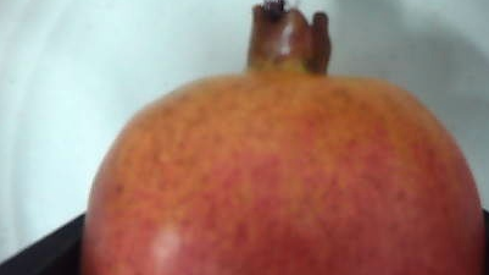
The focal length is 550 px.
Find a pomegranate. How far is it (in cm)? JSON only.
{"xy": [283, 231], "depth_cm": 7.6}
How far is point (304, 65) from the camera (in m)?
0.098
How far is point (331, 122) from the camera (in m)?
0.083
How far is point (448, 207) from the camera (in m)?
0.086
